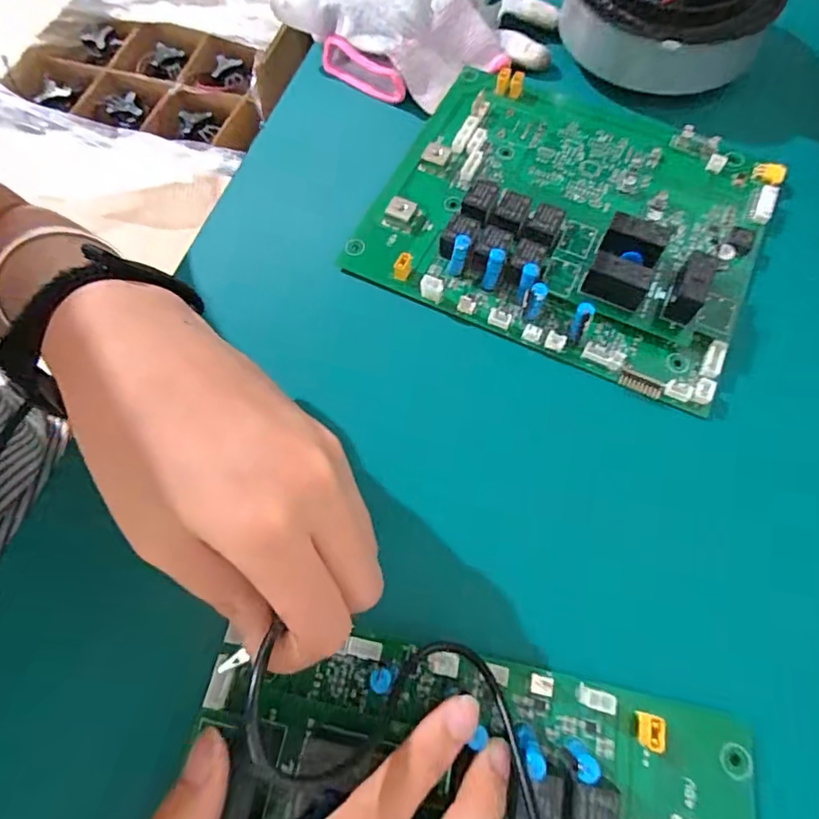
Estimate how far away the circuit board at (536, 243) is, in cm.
28.4
